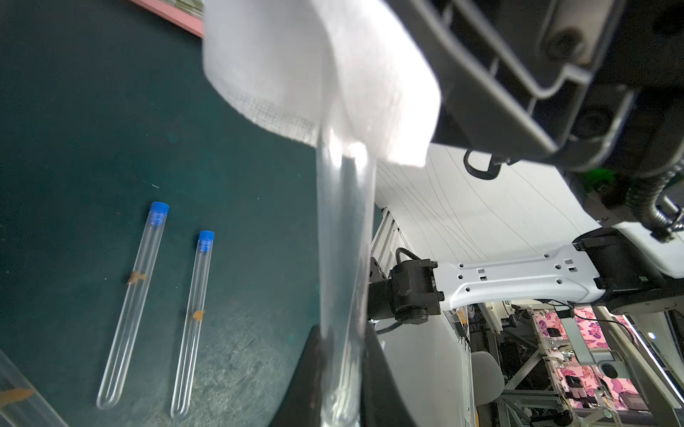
Depth reading at the office chair at 485,373? Tell me briefly.
=> Maybe 985 mm.
Checking: how far is the point at 535,240 from my camera right now? Answer in a sentence.
=> It's 601 mm away.
Tell me the distance from the camera to the point at 557,288. Tell me briefly.
=> About 322 mm from the camera.
I'd like the distance from the camera to the point at 58,96. Answer in a sentence.
=> It's about 219 mm away.
So how far away from us is the point at 60,267 in this picture? Tell me briefly.
=> Roughly 185 mm from the viewpoint.
